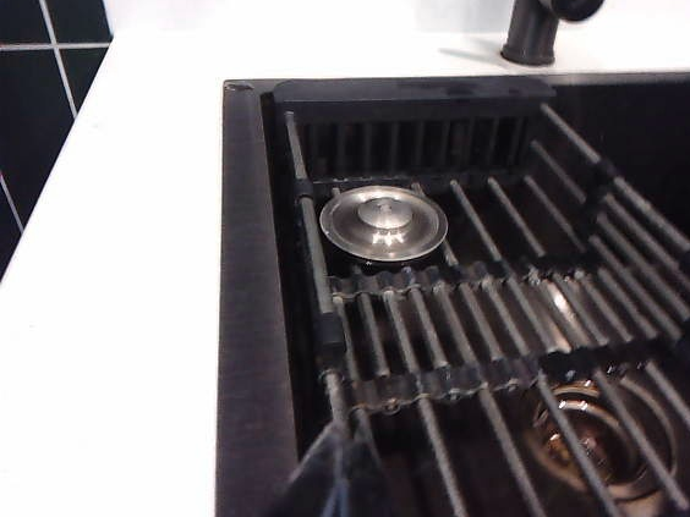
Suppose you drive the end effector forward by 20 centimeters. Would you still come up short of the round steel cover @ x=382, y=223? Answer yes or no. Yes
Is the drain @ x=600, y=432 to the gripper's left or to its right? Right
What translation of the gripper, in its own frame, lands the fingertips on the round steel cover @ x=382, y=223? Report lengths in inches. Left by 0.2 inches; down by 3.8 inches; forward by 10.0 inches
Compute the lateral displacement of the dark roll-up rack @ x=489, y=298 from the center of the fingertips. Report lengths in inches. Right by 2.4 inches
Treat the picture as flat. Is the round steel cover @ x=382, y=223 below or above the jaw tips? Above
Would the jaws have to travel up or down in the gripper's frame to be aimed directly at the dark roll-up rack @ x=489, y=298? Down
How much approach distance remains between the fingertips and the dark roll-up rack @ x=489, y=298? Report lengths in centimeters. 21.1 centimeters
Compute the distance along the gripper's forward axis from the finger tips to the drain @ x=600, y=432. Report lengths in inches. 10.0 inches
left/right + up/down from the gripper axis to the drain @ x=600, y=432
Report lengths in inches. Right by 6.7 inches; down by 11.5 inches
